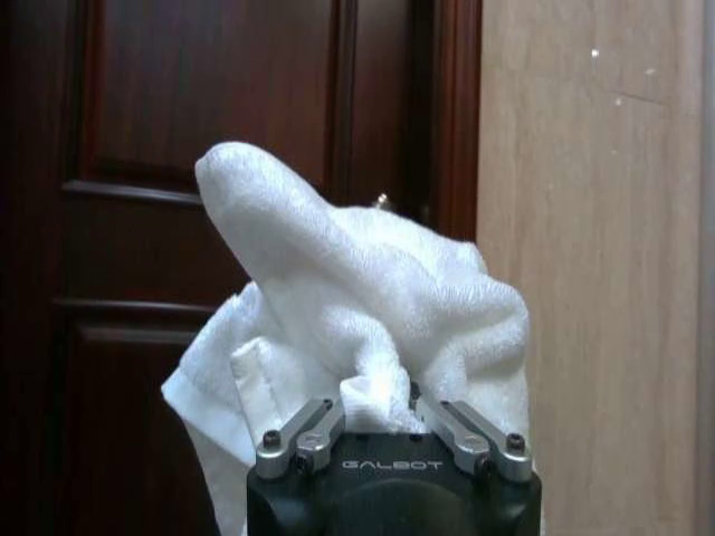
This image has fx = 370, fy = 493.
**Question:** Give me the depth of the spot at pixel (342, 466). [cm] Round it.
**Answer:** 14 centimeters.

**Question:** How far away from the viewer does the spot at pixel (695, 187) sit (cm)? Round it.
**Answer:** 69 centimeters.

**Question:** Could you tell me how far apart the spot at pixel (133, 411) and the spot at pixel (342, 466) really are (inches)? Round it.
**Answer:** 23 inches.

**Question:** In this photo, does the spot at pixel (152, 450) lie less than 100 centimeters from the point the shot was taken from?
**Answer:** Yes.

